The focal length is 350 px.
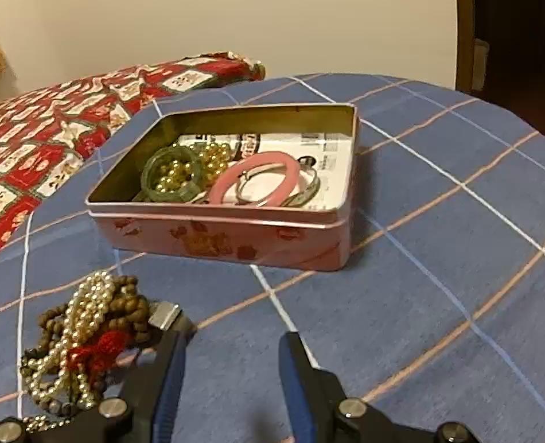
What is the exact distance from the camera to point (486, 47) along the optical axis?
1.595 meters

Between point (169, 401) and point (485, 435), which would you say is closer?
point (169, 401)

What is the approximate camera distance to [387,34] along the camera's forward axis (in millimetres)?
1220

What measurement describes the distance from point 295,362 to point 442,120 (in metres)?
0.332

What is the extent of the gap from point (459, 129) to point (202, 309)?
11.88 inches

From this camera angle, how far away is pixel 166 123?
349 mm

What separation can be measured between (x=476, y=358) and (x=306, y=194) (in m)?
0.171

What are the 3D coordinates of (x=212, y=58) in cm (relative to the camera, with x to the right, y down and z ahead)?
(-12.1, -36.3, 71.1)

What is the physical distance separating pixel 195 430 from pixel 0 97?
8.201ft

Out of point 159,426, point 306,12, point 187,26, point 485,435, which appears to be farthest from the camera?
point 187,26

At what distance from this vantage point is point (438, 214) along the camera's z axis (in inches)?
9.67

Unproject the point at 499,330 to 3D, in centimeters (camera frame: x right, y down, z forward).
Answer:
(13.4, 5.8, 16.6)

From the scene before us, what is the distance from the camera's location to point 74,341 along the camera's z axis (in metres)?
0.176

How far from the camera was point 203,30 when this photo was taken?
1498 millimetres

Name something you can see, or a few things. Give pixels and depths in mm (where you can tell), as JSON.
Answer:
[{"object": "green bangle", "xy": [172, 174]}, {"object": "pink bangle", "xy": [258, 181]}, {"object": "tin", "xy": [229, 240], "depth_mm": 228}]

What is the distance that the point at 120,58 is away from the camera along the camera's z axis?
177.4 cm

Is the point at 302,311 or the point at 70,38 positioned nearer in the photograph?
the point at 302,311

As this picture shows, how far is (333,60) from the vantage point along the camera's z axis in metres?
1.395
